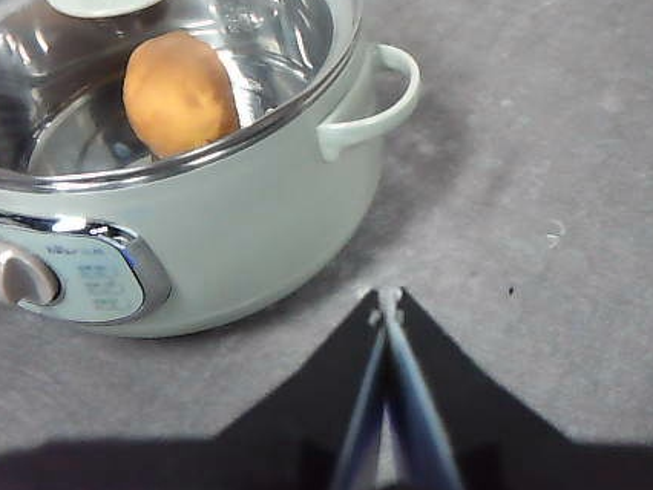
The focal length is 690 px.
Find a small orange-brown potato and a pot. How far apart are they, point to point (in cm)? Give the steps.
Small orange-brown potato: pixel (180, 103), depth ≈ 38.3 cm
Pot: pixel (88, 230), depth ≈ 29.7 cm
Gap across the image ≈ 6.5 cm
Depth gap = 38.3 − 29.7 = 8.6 cm
Distance = √(gap across the image² + depth gap²) = √(6.5² + 8.6²) = 10.8 cm
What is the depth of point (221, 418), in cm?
35.8
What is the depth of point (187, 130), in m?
0.38
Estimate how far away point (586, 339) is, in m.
0.38
